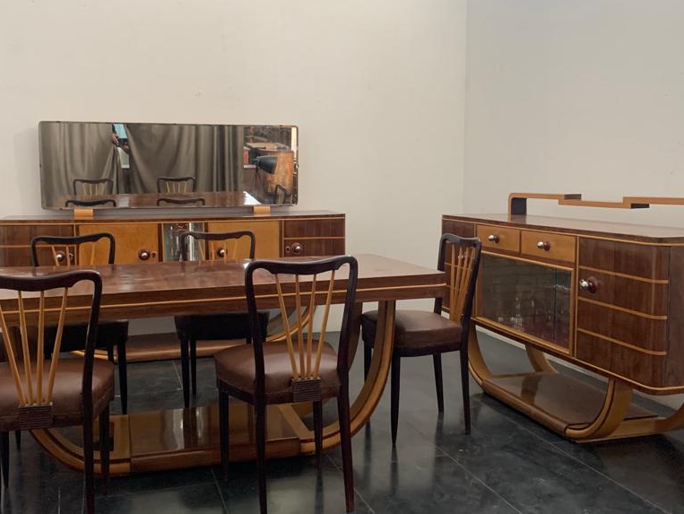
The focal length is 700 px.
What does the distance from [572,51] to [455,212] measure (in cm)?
167

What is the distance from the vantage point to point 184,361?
3.52 meters

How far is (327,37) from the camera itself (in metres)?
5.13

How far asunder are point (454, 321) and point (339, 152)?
221 cm

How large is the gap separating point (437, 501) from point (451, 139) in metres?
3.46

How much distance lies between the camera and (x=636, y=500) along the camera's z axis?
2.67 metres

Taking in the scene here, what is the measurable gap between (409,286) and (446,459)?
774 mm

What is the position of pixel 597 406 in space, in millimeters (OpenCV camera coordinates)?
(1236, 724, 3447)

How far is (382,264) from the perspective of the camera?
3.30m

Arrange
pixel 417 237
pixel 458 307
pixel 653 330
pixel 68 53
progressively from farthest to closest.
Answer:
pixel 417 237 → pixel 68 53 → pixel 458 307 → pixel 653 330

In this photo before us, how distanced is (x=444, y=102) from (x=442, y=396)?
274 centimetres

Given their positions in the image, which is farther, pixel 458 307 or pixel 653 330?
pixel 458 307

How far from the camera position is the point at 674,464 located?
2991 millimetres

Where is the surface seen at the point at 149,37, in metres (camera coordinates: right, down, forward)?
(-1.33, -1.52, 4.74)

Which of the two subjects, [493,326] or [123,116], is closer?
[493,326]

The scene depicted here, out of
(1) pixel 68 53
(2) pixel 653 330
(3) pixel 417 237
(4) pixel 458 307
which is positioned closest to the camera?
(2) pixel 653 330

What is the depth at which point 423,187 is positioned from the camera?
18.0ft

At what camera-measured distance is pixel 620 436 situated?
322cm

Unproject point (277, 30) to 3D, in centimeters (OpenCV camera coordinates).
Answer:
(-47, -164, 502)

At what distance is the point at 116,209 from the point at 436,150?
8.10 ft

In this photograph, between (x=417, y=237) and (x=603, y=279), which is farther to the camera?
(x=417, y=237)

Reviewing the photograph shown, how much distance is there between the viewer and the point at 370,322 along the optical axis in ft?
10.9

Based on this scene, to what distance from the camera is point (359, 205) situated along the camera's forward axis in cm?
535
